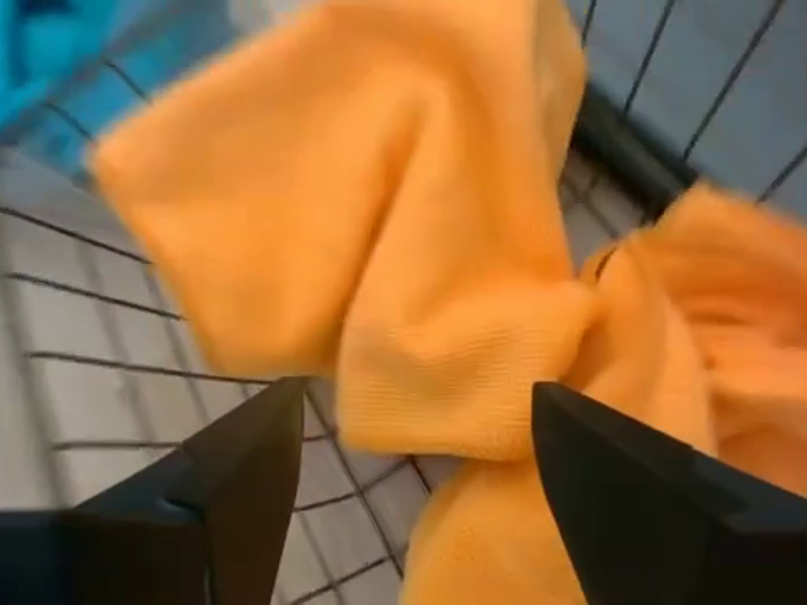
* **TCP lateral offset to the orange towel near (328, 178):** 2.4 centimeters to the left
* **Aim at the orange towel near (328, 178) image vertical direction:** up
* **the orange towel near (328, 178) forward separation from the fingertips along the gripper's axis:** 7.1 centimeters
